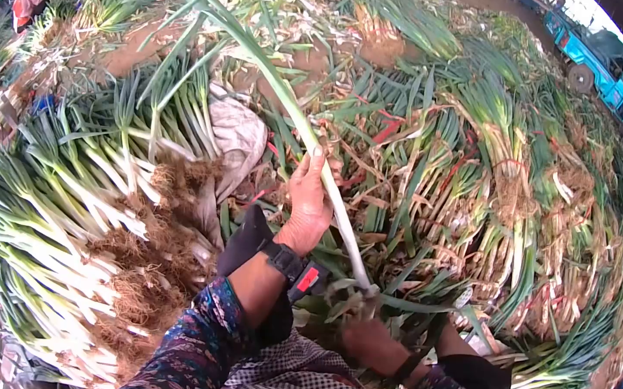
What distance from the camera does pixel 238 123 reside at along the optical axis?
1.01 m

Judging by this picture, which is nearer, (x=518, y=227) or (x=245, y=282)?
(x=245, y=282)

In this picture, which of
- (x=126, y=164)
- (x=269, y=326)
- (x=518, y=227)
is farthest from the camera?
(x=518, y=227)

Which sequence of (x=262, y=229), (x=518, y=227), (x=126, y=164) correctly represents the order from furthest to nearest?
(x=518, y=227) > (x=126, y=164) > (x=262, y=229)

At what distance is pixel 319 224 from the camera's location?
400mm

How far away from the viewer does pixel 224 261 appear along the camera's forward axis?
0.42 m

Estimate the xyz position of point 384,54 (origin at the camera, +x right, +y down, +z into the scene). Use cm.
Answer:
(43.7, -78.6, 133.9)

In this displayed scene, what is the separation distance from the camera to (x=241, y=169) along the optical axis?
959mm

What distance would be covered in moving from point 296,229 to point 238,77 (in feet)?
3.49

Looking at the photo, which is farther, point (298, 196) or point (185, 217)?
point (185, 217)

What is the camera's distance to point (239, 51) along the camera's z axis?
49.87 inches

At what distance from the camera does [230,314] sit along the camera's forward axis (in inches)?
12.97

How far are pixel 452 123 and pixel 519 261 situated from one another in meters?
0.61

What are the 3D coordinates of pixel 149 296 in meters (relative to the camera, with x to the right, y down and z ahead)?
(-0.412, 0.281, 0.568)

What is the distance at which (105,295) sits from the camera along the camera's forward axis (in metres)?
0.46

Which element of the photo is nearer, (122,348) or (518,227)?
(122,348)

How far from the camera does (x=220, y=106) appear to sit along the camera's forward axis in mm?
1085

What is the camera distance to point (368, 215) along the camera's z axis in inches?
32.57

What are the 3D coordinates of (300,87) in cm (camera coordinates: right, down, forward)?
(-4.9, -51.5, 121.6)

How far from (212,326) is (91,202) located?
537 millimetres

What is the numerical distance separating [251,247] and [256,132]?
2.239 feet

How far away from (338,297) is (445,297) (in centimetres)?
40.7

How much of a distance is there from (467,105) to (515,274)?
0.71 metres
